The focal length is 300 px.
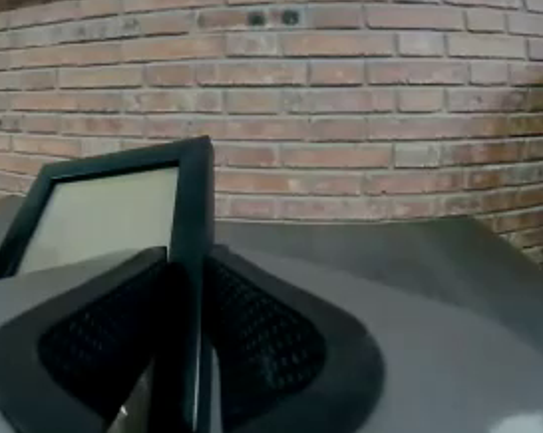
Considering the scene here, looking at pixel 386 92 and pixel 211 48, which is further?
pixel 386 92

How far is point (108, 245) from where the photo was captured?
5.11 inches

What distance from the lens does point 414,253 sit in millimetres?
586

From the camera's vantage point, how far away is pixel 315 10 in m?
0.522

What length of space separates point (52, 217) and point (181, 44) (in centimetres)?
54.6

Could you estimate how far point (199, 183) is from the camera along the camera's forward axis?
0.444 feet

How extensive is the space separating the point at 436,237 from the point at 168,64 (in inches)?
26.35

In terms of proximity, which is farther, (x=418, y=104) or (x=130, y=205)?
(x=418, y=104)

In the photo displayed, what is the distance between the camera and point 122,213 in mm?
134

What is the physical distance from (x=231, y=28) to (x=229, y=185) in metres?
0.342

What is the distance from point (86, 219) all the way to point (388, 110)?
62.7 centimetres

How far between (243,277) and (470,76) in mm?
734

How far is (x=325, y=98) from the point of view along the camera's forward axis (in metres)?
0.598

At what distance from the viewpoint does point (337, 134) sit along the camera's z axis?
0.629m

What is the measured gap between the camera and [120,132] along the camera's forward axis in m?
0.612

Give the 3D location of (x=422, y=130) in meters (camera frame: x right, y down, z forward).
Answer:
(0.333, -0.165, 0.634)

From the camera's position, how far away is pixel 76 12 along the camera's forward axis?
1.595 ft

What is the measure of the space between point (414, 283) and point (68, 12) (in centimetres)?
90.3

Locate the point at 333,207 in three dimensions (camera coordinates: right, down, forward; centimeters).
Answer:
(13.5, -1.7, 69.4)

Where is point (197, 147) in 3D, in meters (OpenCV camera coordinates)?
(-0.036, -0.033, 0.143)

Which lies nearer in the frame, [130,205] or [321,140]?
[130,205]
